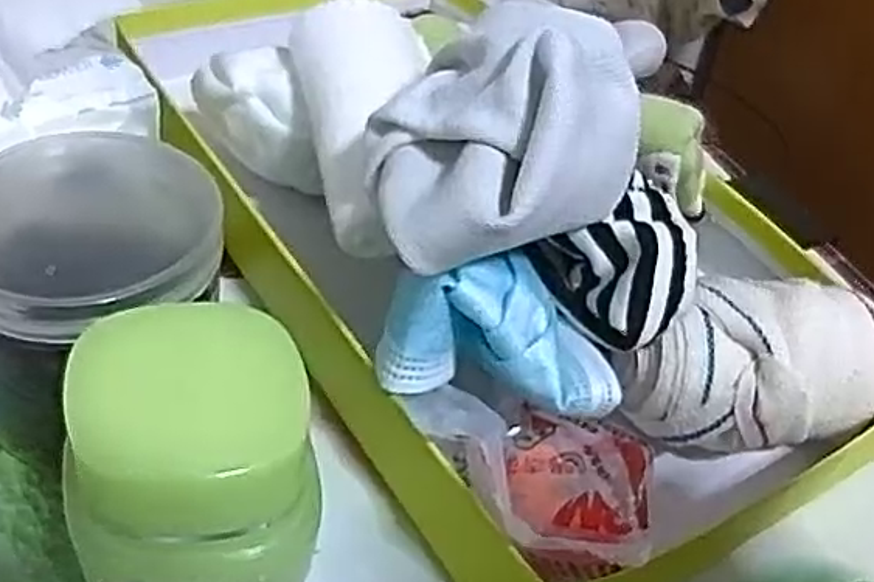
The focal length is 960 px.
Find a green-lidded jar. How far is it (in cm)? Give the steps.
Location: (191, 467)
Edge pixels: (63, 478), (317, 460)
Apparent size = sqrt((317 - 63)**2 + (478 - 460)**2) = 255 px
Actual size ~ 4.8 cm
Depth = focal length * actual size / apparent size = 960 * 4.8 / 255 = 18.1 cm
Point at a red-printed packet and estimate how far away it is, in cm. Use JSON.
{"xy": [561, 483], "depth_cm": 20.2}
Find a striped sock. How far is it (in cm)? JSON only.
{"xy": [623, 266], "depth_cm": 22.9}
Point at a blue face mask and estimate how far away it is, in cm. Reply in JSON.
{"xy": [506, 343], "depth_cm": 20.9}
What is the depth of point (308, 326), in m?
0.253
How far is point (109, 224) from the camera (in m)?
0.216
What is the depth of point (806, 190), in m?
1.034
